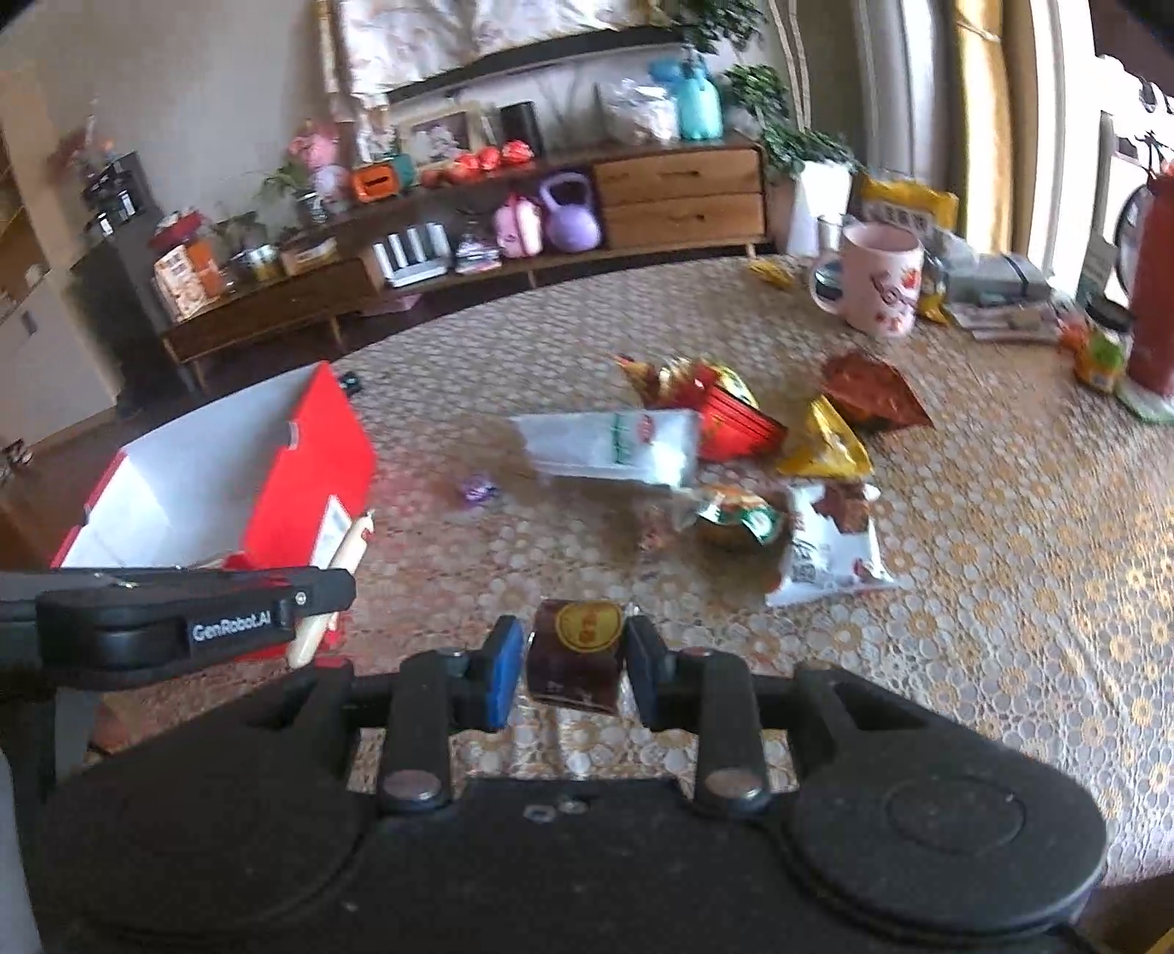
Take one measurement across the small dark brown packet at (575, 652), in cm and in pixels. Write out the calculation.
Actual span ≈ 2.8 cm
Edge pixels: (573, 709), (577, 601)
Span in the image = √((577 − 573)² + (709 − 601)²) = 108 px
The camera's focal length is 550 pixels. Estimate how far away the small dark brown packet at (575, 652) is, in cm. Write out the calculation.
Depth = focal length × actual span ÷ span in the image = 550 × 2.8 ÷ 108 = 14.3 cm
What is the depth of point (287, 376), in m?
0.41
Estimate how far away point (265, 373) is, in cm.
196.2
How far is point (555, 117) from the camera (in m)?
1.60
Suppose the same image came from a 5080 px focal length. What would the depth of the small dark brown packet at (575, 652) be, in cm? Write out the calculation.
Depth = focal length × actual span ÷ span in the image = 5080 × 2.8 ÷ 108 = 131.7 cm
